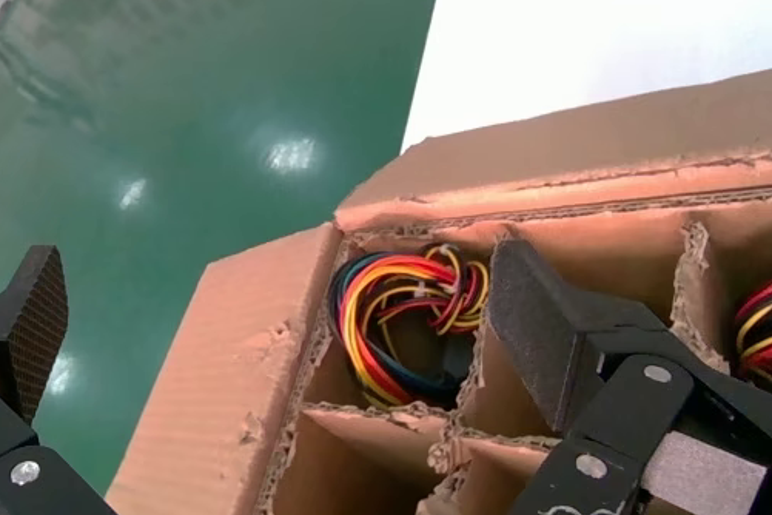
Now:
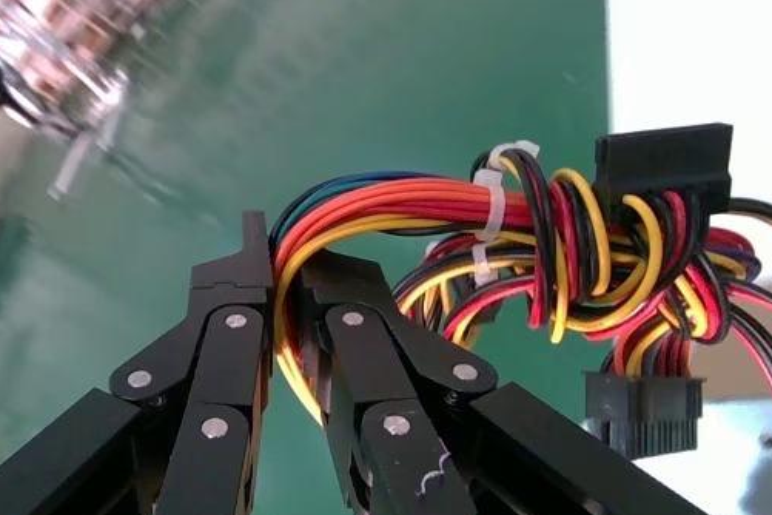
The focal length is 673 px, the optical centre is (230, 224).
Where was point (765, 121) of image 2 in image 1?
[529, 71]
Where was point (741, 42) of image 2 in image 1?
[532, 8]
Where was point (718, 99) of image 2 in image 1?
[504, 50]
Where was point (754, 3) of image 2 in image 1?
out of view
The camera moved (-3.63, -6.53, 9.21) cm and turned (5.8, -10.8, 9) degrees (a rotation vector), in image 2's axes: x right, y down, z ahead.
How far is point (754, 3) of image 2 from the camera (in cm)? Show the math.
Same point in image 1: out of view, so can't triangulate
Estimated depth ~ 66.3 cm
